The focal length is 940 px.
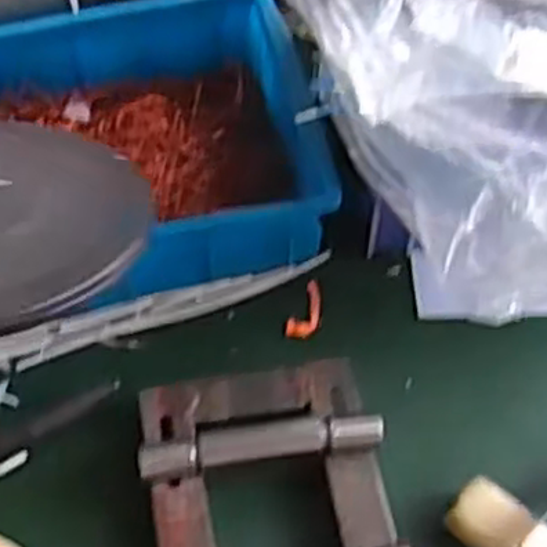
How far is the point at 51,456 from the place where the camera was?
60.0 centimetres

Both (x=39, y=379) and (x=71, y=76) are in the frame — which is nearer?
(x=39, y=379)

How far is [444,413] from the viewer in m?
0.62

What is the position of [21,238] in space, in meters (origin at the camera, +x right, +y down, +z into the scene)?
(-0.118, -0.016, 0.442)

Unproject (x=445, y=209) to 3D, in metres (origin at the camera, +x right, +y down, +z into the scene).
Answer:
(0.091, -0.034, 0.499)

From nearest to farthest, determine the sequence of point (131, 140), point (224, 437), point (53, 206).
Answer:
point (53, 206)
point (224, 437)
point (131, 140)

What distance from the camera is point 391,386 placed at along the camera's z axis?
627mm

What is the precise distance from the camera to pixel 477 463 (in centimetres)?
59.3

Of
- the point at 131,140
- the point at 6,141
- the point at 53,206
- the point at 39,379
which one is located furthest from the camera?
the point at 131,140

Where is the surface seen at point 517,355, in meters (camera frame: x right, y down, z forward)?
(0.167, 0.056, 0.643)

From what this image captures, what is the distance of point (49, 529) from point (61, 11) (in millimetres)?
367

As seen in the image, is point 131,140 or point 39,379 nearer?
point 39,379

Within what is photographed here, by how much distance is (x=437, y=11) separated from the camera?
415 millimetres

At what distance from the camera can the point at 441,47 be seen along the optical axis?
0.40 metres

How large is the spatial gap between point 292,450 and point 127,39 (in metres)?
0.34

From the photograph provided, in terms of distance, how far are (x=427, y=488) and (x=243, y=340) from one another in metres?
0.16

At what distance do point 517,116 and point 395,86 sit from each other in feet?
0.50

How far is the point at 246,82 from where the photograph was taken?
71.8cm

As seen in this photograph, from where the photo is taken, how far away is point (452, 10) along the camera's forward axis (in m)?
0.42

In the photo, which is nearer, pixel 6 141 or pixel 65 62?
pixel 6 141

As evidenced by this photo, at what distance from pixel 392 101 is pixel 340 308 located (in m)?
0.26

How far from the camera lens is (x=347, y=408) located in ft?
1.92

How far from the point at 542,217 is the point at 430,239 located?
0.06 metres
